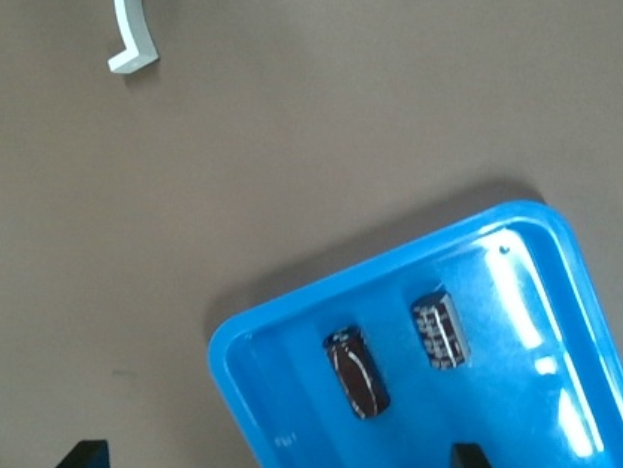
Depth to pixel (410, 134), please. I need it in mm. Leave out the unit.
392

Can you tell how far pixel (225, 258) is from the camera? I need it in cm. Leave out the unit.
42.4

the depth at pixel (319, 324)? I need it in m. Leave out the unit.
0.426

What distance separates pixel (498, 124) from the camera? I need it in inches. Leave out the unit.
15.1

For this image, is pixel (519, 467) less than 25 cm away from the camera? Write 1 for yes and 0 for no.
0

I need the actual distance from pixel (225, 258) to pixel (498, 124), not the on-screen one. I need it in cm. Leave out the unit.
21.1

